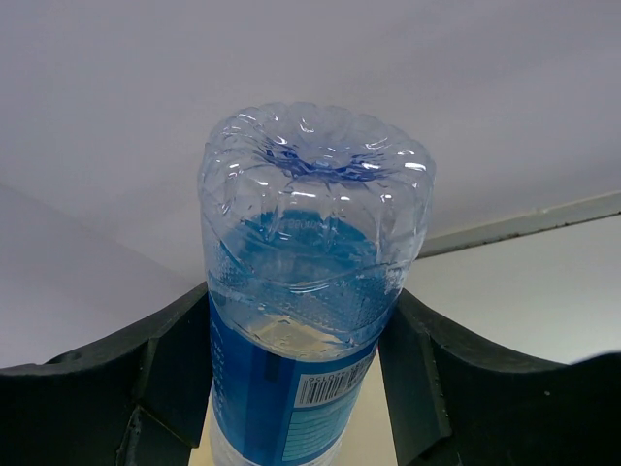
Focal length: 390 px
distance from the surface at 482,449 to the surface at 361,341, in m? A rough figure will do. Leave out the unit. 0.05
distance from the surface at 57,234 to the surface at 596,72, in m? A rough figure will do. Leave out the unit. 0.71
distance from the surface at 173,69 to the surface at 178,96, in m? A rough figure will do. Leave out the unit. 0.03
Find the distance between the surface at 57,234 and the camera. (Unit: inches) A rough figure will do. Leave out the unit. 23
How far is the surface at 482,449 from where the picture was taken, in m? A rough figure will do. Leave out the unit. 0.06
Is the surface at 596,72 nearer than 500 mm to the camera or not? Yes.
